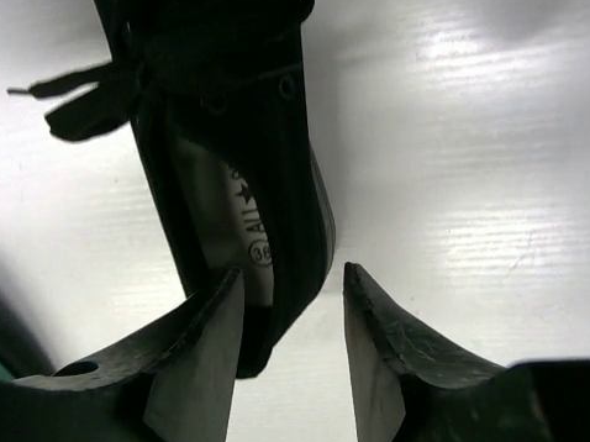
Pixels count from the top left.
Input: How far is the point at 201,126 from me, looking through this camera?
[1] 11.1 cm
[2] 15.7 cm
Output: [2] 15.7 cm
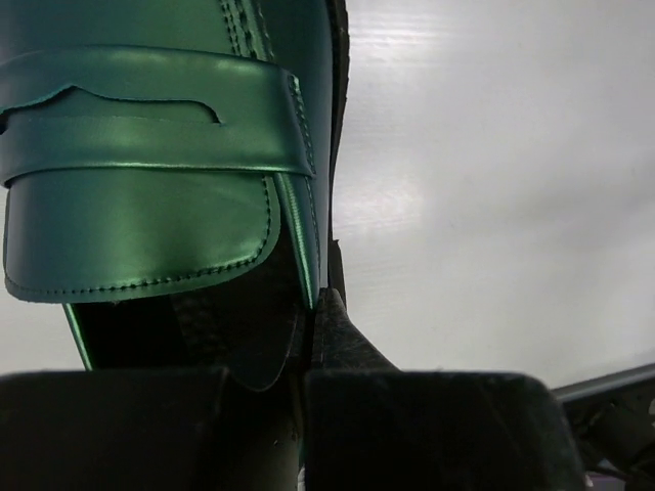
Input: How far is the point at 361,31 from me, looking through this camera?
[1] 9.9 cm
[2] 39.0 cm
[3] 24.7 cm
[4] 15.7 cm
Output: [3] 24.7 cm
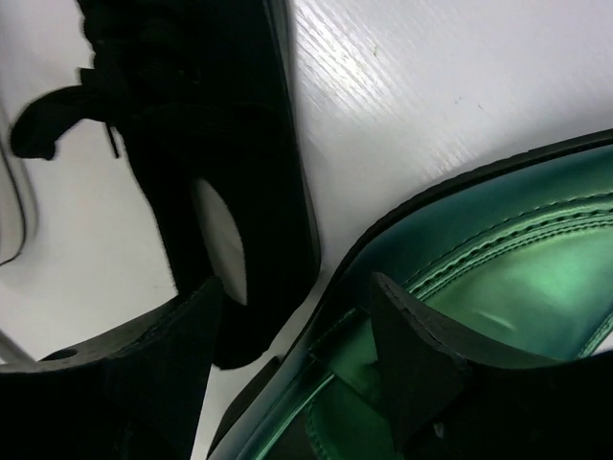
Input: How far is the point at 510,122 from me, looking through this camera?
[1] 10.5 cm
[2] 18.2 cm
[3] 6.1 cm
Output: [2] 18.2 cm
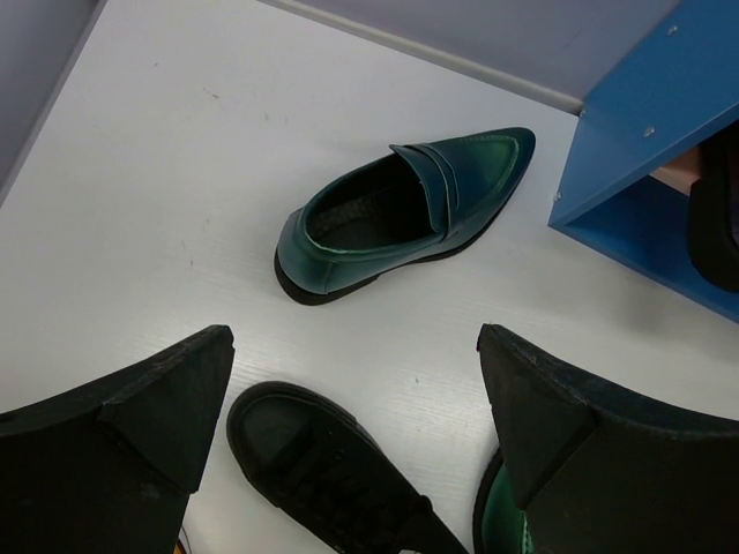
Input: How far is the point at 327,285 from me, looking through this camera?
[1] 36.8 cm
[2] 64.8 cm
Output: [1] 36.8 cm
